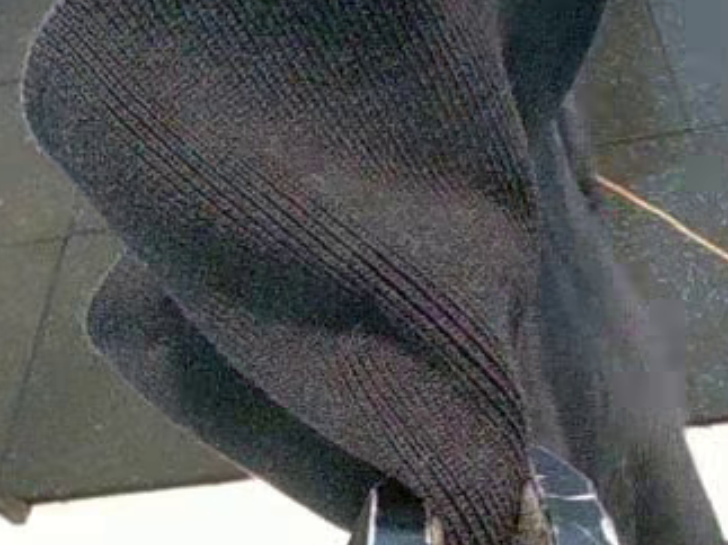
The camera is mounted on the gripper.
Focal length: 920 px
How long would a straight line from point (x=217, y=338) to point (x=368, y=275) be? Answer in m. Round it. 0.02
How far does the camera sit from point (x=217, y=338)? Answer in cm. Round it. 10
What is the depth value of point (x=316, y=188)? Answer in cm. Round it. 10
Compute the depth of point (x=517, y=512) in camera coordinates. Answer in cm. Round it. 8
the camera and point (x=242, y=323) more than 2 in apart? yes
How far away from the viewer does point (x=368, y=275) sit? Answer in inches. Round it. 4
